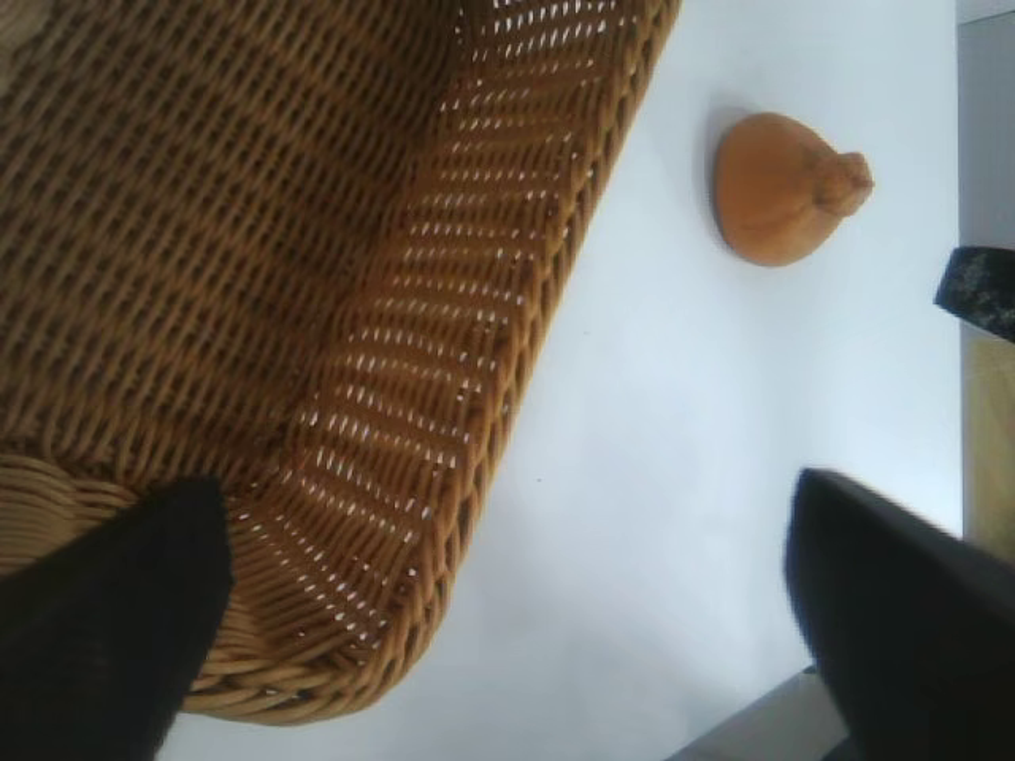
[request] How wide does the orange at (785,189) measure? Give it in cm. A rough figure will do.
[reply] Something like 7 centimeters.
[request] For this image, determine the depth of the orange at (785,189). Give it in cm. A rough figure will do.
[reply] I'd estimate 43 centimeters.
